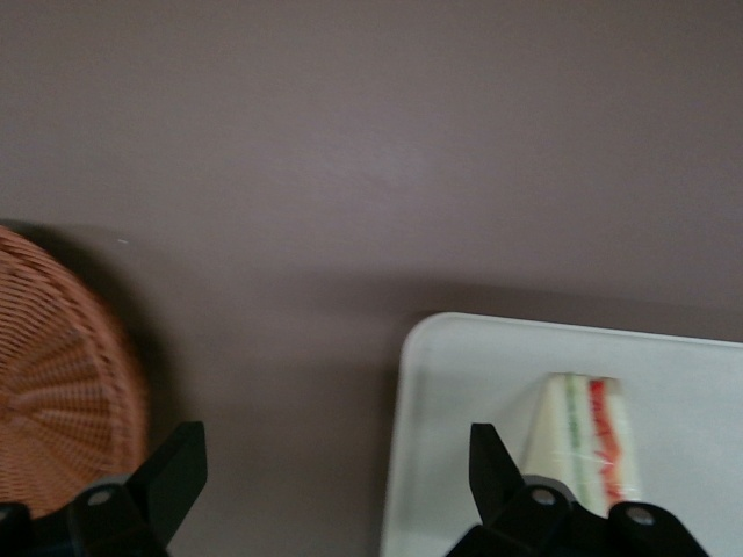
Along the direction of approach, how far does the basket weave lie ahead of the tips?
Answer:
17.3 centimeters or so.
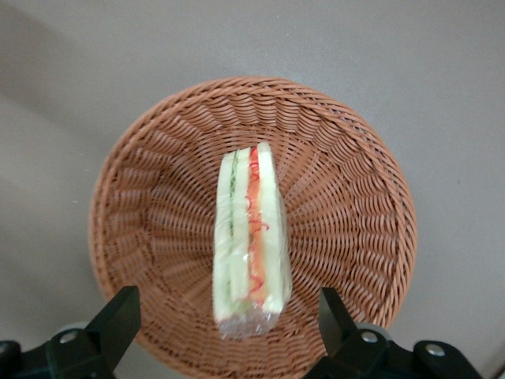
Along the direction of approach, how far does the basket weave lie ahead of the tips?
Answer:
14.4 centimeters or so.
